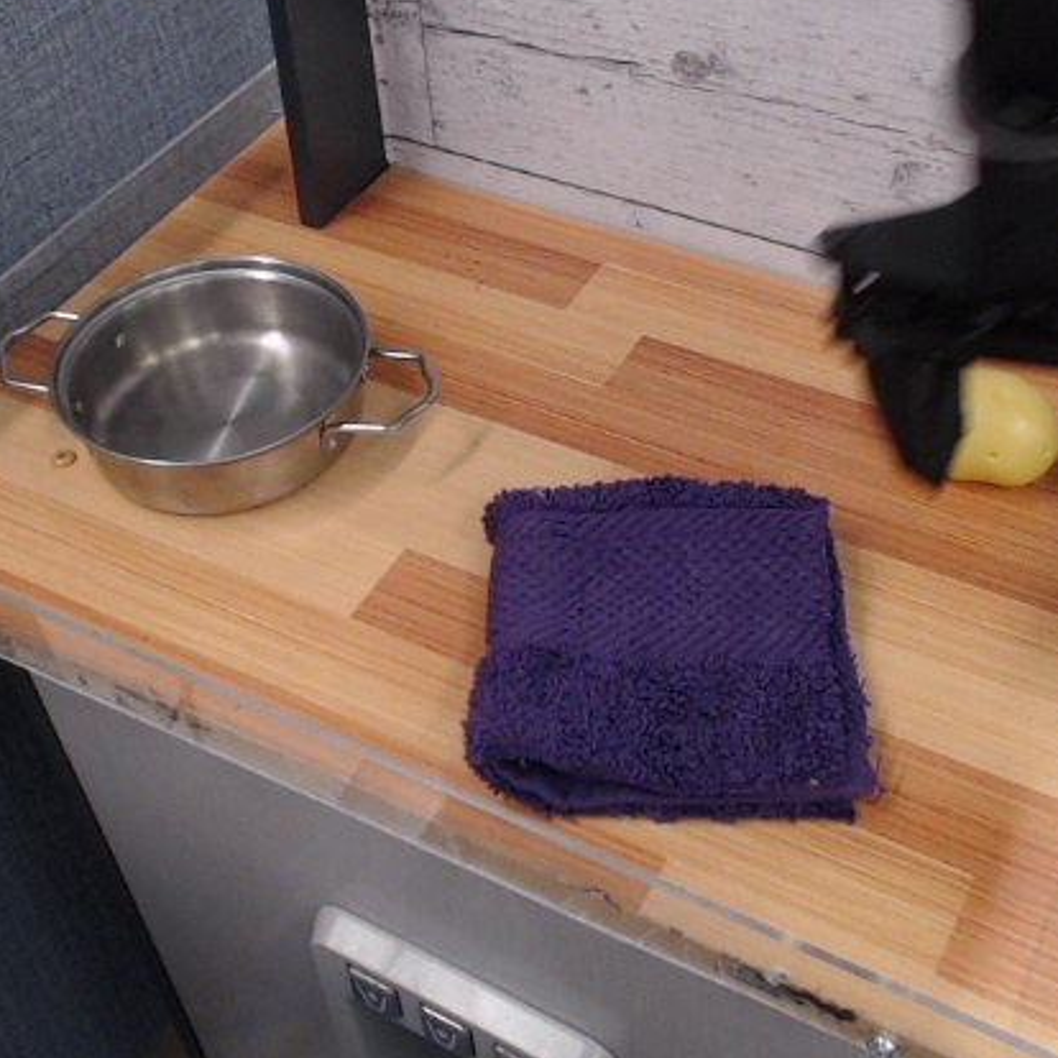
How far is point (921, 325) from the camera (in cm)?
34.9
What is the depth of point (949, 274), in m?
0.332
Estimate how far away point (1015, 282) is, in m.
0.323
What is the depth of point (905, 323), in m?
0.346
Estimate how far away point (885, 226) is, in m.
0.347
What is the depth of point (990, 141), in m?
0.289
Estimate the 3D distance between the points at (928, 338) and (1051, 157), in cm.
6.8
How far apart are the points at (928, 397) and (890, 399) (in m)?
0.009
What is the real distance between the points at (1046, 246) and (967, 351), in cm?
4.4
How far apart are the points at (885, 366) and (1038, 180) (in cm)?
6.4
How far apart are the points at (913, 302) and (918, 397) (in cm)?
2.3
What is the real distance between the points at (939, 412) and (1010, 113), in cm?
9.4
